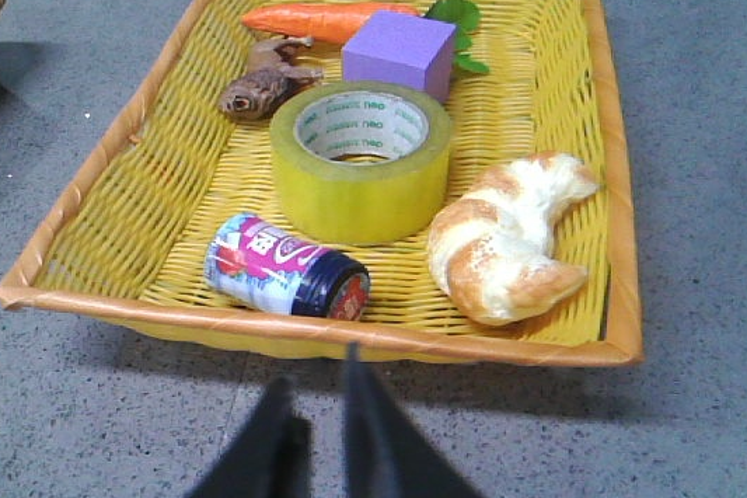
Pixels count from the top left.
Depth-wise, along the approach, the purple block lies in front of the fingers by 37 cm.
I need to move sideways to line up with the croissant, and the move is 9 cm to the right.
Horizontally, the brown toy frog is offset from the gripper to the left.
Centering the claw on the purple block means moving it 5 cm to the right and 2 cm up.
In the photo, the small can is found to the left of the gripper.
